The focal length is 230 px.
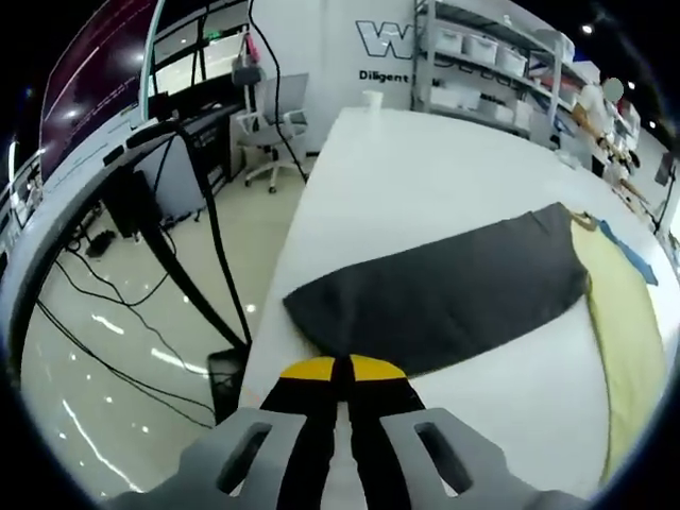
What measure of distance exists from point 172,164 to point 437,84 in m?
2.67

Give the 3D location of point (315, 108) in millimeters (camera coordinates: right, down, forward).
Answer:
(-314, -1569, 2072)

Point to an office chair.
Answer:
[271,133]

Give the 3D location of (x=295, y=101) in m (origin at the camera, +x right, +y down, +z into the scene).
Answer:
(-0.408, -1.290, 1.567)

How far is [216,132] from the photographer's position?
148.8cm

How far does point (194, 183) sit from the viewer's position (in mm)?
1408

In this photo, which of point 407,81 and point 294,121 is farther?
point 407,81

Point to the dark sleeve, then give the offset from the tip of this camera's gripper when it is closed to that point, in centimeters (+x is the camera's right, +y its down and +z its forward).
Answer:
(446,291), offset (7.7, -2.3, 2.5)

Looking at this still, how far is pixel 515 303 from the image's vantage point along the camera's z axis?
13.7 cm

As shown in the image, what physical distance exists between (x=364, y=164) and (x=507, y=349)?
11.31 inches

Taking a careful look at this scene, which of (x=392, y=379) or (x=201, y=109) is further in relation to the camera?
(x=201, y=109)

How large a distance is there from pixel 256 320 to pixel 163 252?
760mm

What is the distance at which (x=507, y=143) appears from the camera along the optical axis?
0.53m

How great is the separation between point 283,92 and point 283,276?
2.06 meters

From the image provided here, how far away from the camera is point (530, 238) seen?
0.629 ft

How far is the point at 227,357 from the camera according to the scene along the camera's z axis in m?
0.80

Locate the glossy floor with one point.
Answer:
[128,340]

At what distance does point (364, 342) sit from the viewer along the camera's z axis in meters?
0.13

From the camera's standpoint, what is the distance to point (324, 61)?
1.66 metres

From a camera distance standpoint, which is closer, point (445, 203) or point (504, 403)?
point (504, 403)
